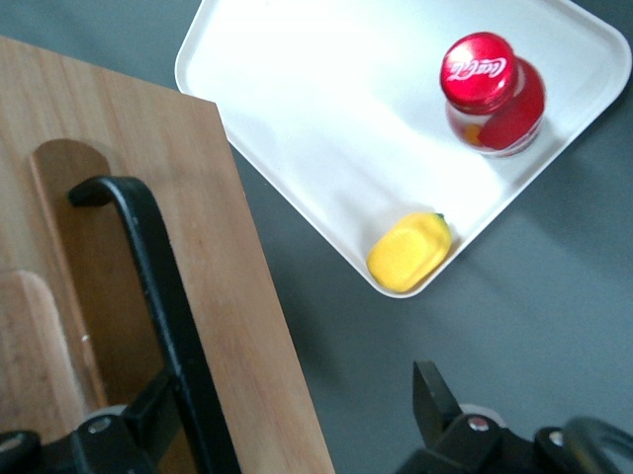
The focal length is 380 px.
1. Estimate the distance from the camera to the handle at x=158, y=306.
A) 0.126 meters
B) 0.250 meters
A
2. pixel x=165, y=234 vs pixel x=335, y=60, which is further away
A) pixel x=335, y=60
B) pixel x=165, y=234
A
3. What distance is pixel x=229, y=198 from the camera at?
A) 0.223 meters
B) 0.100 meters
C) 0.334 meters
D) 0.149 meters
A
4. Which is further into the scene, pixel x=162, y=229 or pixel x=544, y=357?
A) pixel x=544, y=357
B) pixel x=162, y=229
A
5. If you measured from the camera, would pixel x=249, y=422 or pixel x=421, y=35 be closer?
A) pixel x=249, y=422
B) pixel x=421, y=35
A
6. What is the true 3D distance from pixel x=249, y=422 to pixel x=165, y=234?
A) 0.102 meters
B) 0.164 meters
A
